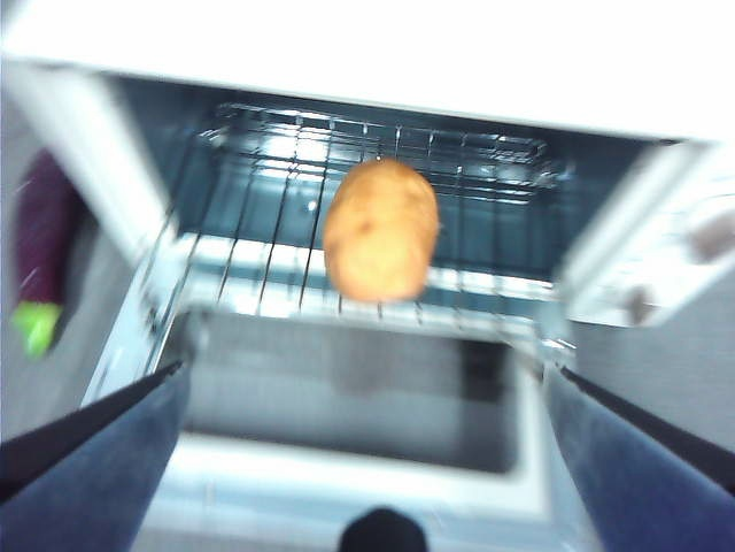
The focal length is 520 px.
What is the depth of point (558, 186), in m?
0.352
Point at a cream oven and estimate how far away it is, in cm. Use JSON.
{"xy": [345, 47], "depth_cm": 21.9}
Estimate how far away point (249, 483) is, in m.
0.319
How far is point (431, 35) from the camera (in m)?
0.228
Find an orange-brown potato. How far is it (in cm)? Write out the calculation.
Position in the image: (379, 229)
Edge pixels: (363, 302), (398, 161)
Apparent size = √((398 - 363)² + (302 - 161)²) = 145 px
Physical size ≈ 7.8 cm
Distance from the camera = focal length × physical size / apparent size = 520 × 7.8 / 145 = 28.0 cm
